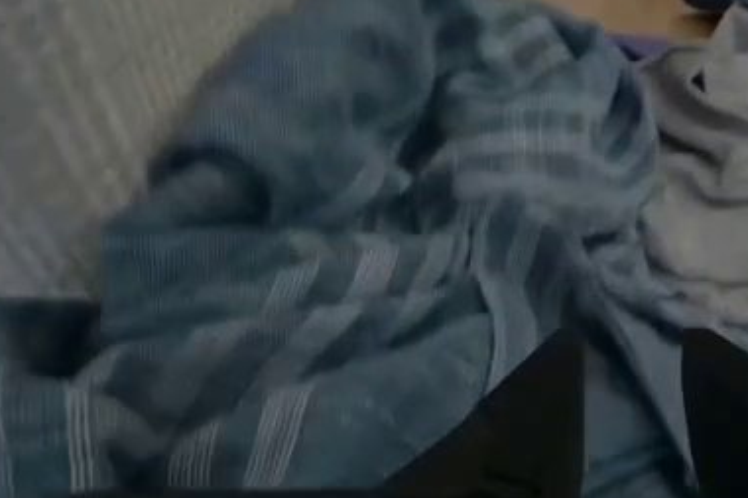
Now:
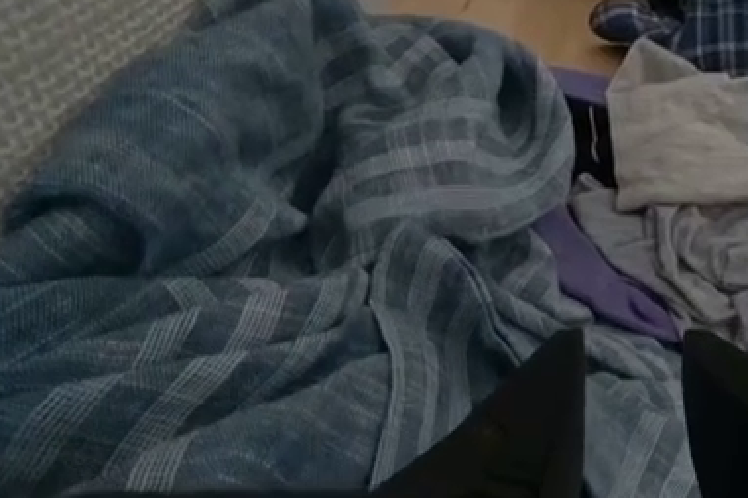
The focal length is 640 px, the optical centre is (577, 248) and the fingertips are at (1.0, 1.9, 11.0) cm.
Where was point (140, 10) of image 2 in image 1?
out of view
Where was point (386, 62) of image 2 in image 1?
[495, 32]
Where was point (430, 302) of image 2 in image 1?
[527, 267]
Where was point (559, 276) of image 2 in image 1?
[647, 253]
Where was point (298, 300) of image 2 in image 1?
[407, 259]
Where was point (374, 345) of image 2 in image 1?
[476, 306]
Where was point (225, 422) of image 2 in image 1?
[344, 370]
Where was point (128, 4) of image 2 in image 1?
out of view
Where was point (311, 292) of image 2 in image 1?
[419, 252]
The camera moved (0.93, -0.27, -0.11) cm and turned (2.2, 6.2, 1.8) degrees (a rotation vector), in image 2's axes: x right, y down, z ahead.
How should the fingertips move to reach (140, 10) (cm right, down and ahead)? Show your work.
In image 1: out of view, so can't triangulate
Depth by eye ≈ 16.2 cm
Right of the camera ≈ -11.2 cm
Down from the camera ≈ -6.1 cm
Offset = (right, down, depth) - fingertips = (-11.2, -6.1, 16.2) - (1.0, 1.9, 11.0) = (-12.2, -8.0, 5.2) cm
Would the fingertips close on that exact spot? no
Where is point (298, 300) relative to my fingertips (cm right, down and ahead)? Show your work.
In image 1: (407, 259)
Lens distortion: small
With the camera's turn undone = (407, 259) rotated by (-2.2, -6.2, -1.8) degrees = (331, 291)
Shift in x = 331 - 298 = 33 px
Pixels from centre = 331 - 577 = -246 px
Depth = (focal length × move right - pixels from centre × move ahead) / shift = (640 × 0.93 - (-246) × (-0.11)) / 33 = (595.2 - 27.06) / 33 = 568.14 / 33 = 17.2 cm
Right of the camera = (x - centre x) × depth / focal length = (298 - 577) × 17.2 / 640 = -7.5 cm
Down from the camera = (y - centre y) × depth / focal length = (300 - 248) × 17.2 / 640 = 1.4 cm
Offset = (right, down, depth) - fingertips = (-7.5, 1.4, 17.2) - (1.0, 1.9, 11.0) = (-8.5, -0.5, 6.2) cm
Would the fingertips close on that exact spot? no
